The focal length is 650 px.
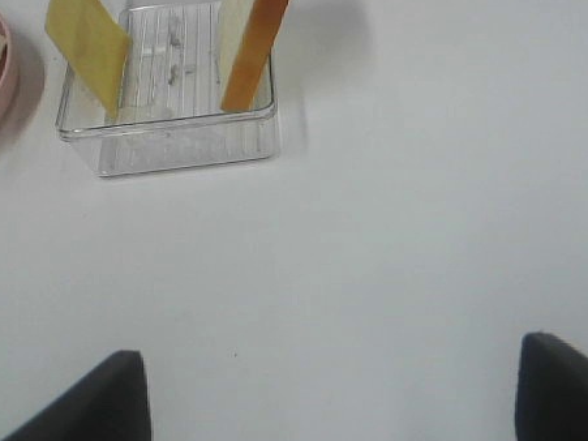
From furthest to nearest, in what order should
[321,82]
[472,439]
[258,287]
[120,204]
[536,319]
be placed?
[321,82] → [120,204] → [258,287] → [536,319] → [472,439]

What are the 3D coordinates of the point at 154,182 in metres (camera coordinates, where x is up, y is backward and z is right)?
(0.025, -0.430, -0.091)

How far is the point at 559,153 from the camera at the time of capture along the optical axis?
0.41 meters

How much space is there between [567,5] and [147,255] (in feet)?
1.17

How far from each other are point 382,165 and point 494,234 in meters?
0.08

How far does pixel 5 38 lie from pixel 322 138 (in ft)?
0.80

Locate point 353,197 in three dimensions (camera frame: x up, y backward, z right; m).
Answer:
(0.014, -0.407, 0.038)

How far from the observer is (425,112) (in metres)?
0.44

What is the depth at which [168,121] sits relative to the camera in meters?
0.39

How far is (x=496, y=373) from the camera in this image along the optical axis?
1.099 feet

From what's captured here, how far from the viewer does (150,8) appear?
0.53m

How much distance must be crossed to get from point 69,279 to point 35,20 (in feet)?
0.83

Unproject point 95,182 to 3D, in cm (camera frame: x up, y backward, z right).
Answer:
(2.5, -43.5, -13.0)

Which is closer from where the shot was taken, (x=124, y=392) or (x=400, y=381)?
(x=124, y=392)

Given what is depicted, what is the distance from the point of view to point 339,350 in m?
0.35

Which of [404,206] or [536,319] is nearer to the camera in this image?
[536,319]

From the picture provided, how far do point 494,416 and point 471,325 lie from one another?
0.05 meters

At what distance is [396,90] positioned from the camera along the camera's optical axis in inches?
17.93

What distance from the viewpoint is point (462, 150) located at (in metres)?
0.42

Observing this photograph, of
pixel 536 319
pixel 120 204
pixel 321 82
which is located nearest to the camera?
pixel 536 319

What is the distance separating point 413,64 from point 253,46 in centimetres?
12.8

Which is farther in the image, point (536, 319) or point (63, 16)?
point (63, 16)

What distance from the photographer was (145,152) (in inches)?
16.41
